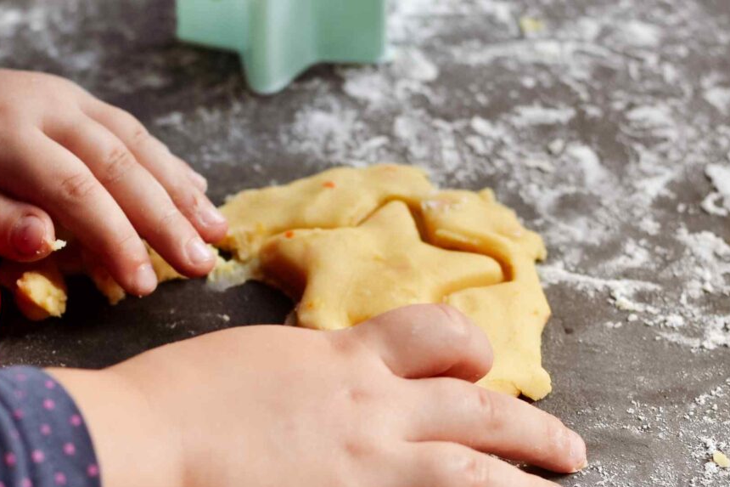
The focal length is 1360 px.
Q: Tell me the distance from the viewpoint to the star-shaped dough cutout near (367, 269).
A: From the viewpoint of this photo, the star-shaped dough cutout near (367, 269) is 13.8 inches away.
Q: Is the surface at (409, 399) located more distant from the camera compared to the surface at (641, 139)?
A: no
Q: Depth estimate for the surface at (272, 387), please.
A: The range from the camera to the surface at (272, 387) is 11.4 inches.
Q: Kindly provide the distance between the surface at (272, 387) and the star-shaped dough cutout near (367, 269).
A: Between the surface at (272, 387) and the star-shaped dough cutout near (367, 269), the distance is 2.8 inches.
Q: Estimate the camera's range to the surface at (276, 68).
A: Relative to the camera, the surface at (276, 68) sits at a depth of 17.2 inches.
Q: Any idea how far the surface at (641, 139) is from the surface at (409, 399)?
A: The straight-line distance between the surface at (641, 139) and the surface at (409, 399) is 6.3 inches.
